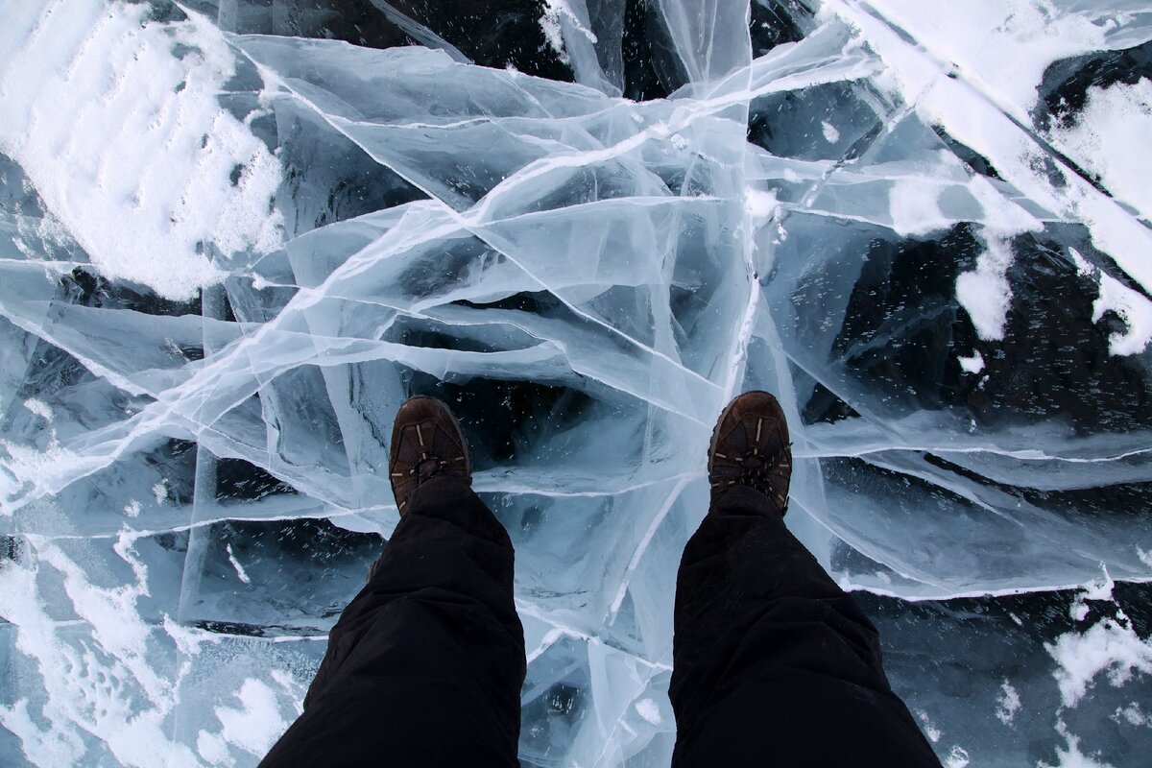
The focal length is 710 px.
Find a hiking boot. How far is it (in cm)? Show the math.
Position in the image: (425, 448)
Endpoints: (402, 516), (438, 400)
Size in the image = √((438 - 402)² + (516 - 400)²) = 121 px
Actual size ≈ 17.0 cm
Distance = focal length · actual size / size in the image = 710 · 17.0 / 121 = 99.8 cm
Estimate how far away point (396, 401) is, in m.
1.05
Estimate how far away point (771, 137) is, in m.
1.00
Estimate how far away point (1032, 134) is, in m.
0.97
